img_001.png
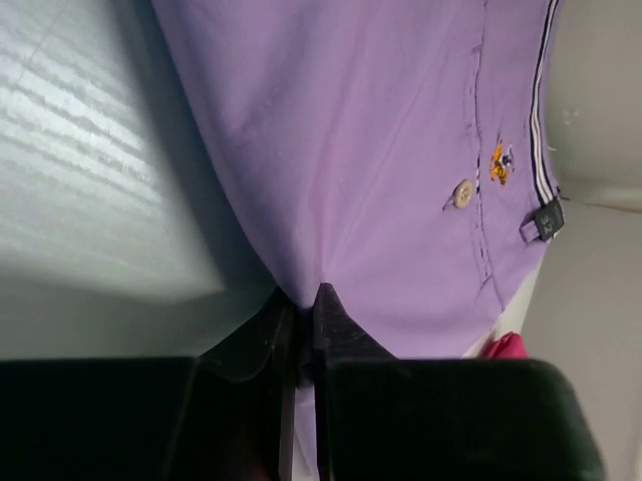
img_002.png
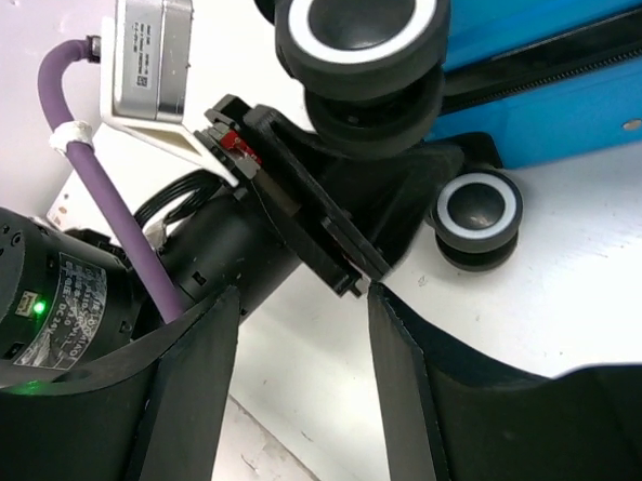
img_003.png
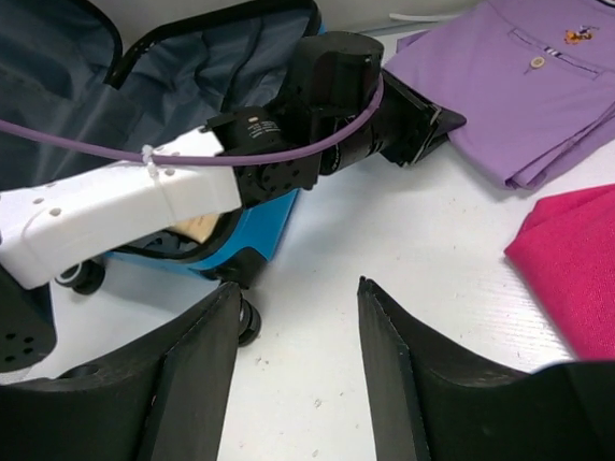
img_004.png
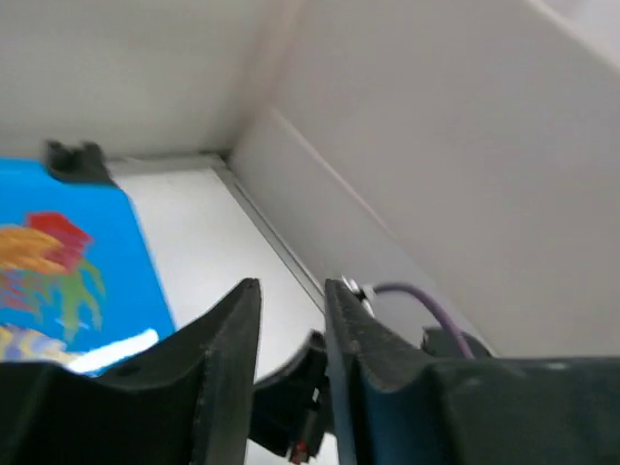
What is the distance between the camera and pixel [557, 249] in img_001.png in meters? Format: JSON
{"value_m": 0.525}

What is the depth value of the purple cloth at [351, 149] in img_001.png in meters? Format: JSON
{"value_m": 0.142}

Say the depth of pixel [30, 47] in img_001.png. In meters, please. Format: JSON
{"value_m": 0.079}

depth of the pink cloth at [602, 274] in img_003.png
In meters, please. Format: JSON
{"value_m": 0.341}

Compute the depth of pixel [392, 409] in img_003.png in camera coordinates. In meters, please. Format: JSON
{"value_m": 0.085}

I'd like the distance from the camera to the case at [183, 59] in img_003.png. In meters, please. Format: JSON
{"value_m": 0.772}

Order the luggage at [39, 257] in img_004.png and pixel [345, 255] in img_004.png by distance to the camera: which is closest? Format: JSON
{"value": "luggage at [39, 257] in img_004.png"}

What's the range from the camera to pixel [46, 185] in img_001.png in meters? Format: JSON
{"value_m": 0.086}

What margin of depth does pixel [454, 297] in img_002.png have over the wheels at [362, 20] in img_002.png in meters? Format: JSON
{"value_m": 0.163}

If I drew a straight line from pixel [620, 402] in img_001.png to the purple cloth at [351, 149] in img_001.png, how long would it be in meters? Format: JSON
{"value_m": 0.496}

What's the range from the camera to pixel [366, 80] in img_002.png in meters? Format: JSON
{"value_m": 0.129}

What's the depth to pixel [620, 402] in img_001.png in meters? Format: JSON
{"value_m": 0.445}

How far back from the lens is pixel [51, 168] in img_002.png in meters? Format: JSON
{"value_m": 0.697}

